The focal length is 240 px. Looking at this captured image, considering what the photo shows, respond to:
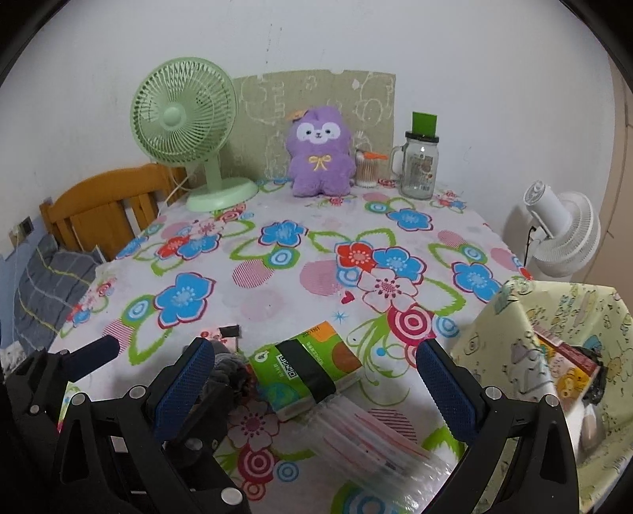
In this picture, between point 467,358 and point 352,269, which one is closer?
point 467,358

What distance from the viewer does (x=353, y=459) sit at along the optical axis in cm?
11.5

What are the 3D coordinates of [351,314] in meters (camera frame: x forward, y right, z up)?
(0.235, 0.037, -0.042)

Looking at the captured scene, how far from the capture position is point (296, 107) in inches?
18.99

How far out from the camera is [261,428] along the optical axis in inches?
5.87

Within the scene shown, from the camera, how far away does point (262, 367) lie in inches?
6.42

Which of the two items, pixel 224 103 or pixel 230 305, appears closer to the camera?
pixel 230 305

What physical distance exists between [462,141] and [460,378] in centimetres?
65.7

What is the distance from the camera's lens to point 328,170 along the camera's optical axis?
17.59 inches

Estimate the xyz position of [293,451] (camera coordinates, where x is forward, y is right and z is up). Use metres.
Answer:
(0.136, -0.015, -0.126)

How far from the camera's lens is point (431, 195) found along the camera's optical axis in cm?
45.5

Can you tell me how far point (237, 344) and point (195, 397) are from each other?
0.129m

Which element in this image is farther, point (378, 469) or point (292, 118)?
point (292, 118)

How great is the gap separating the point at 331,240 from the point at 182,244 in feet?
0.794

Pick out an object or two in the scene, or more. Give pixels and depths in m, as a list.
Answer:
- table (276, 300): 0.254 m

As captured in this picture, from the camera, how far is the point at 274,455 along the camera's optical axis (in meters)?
0.133

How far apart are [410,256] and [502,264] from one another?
0.512ft

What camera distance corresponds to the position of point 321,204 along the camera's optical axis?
446 millimetres
